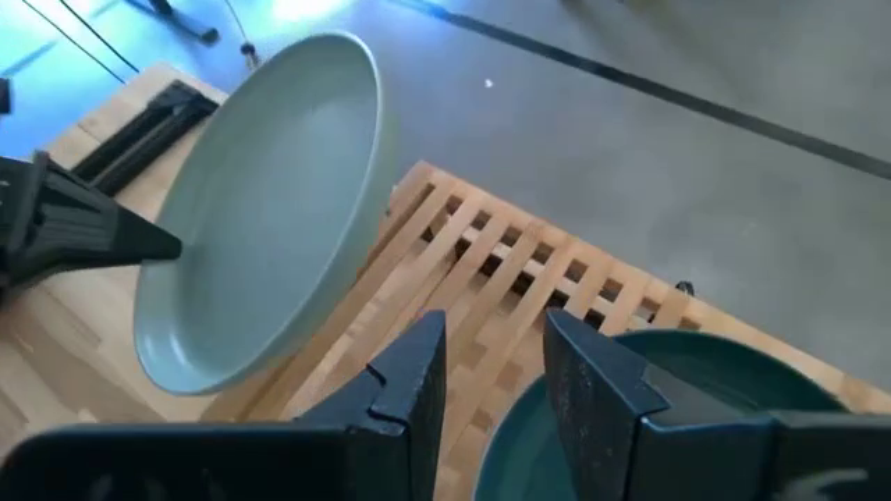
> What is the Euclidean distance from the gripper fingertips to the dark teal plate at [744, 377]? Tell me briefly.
Measured at the fingertips, my distance to the dark teal plate at [744, 377] is 18.8 centimeters.
